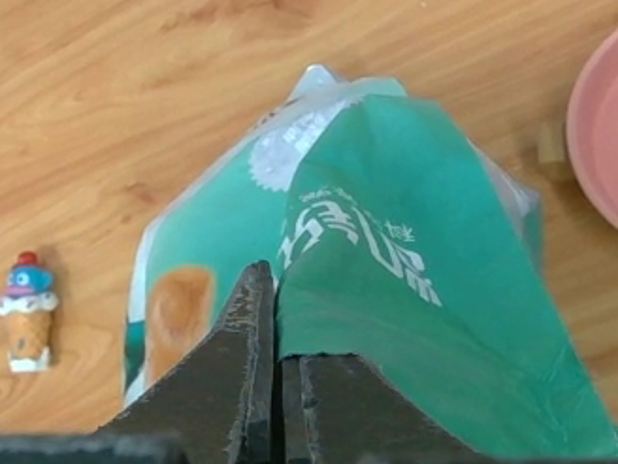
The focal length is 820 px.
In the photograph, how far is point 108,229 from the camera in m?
0.56

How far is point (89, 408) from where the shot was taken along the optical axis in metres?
0.54

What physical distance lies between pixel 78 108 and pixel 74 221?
84 millimetres

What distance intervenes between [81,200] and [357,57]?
219 millimetres

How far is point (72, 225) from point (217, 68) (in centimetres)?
15.1

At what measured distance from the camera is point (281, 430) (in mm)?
85

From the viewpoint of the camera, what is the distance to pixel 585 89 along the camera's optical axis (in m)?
0.40

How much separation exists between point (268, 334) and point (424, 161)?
0.10 m

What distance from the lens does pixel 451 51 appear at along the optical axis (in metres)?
0.48

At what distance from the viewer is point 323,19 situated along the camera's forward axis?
522mm

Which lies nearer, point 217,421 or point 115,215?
point 217,421

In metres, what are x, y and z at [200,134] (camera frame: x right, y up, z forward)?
(-0.073, 0.065, 0.542)

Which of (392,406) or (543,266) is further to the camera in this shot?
(543,266)

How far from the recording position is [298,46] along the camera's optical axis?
0.53 m

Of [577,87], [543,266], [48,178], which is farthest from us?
[48,178]

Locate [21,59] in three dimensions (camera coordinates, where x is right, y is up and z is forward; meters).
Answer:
(-0.222, 0.133, 0.616)

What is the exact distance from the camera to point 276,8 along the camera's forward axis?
0.54m
